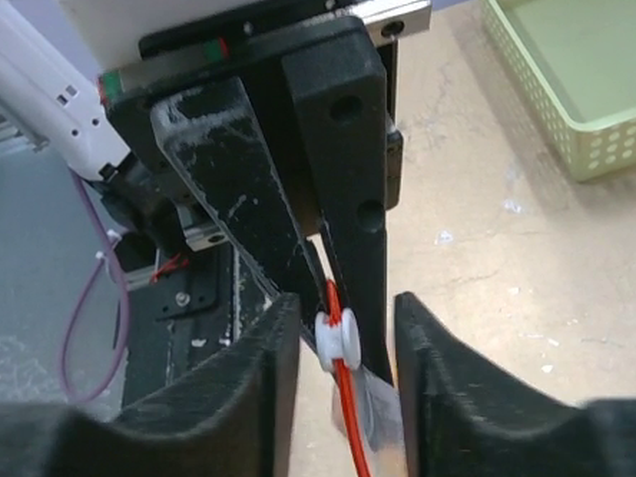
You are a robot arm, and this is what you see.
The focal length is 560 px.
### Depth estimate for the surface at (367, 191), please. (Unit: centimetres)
~14.4 cm

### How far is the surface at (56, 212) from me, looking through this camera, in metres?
~0.729 m

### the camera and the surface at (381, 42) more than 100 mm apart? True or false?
True

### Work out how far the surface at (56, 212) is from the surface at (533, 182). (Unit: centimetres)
~57.4 cm

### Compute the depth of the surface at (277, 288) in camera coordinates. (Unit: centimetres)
~15.5 cm

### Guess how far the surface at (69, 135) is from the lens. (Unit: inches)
~18.4 in

